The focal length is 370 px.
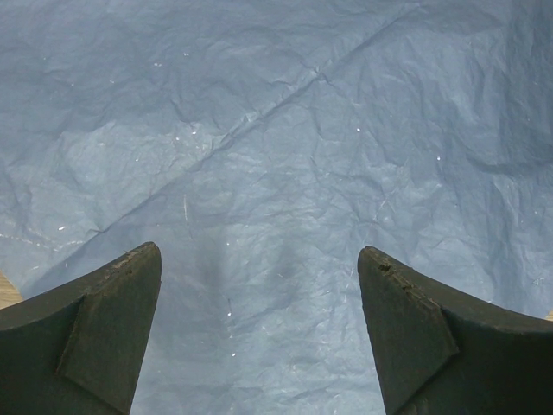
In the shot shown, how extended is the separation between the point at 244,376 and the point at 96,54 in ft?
0.898

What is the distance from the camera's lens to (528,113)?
0.335 m

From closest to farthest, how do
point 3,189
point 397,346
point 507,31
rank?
point 397,346
point 3,189
point 507,31

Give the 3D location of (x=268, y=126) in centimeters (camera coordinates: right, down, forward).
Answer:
(-0.7, -6.5, 30.3)

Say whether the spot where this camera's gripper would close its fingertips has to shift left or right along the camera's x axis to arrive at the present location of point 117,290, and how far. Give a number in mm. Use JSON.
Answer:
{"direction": "left", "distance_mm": 38}

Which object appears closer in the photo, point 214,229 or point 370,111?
point 214,229

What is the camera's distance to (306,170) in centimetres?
29.8

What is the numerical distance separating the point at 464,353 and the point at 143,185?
0.252 metres

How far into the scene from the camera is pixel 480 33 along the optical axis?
0.347m

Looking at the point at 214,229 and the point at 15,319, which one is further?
the point at 214,229

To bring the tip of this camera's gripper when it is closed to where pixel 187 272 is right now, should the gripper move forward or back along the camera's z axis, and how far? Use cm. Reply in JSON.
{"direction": "forward", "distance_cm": 11.9}

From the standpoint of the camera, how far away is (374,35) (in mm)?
337

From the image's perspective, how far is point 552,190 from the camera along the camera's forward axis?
0.315 m

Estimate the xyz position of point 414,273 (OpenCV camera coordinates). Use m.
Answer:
(0.040, 0.019, 0.111)

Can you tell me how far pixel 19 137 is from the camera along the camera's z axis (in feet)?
0.858

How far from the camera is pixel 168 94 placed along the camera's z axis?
0.973ft

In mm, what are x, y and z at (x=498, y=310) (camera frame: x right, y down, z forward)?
(49, 23, 84)

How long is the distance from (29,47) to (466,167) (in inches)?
14.39

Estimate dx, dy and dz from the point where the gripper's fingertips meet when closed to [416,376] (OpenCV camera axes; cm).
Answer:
(4.2, 2.4, -5.5)

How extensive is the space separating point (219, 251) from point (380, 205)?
0.430 feet

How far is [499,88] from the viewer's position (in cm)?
33.7

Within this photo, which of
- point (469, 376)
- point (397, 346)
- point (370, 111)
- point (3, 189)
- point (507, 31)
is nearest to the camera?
point (469, 376)

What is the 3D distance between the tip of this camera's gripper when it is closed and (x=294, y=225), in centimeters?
13.8

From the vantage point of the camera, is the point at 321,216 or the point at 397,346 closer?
the point at 397,346

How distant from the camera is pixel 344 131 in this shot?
310 millimetres

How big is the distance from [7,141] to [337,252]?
0.253 metres

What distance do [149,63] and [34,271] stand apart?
18.2 cm
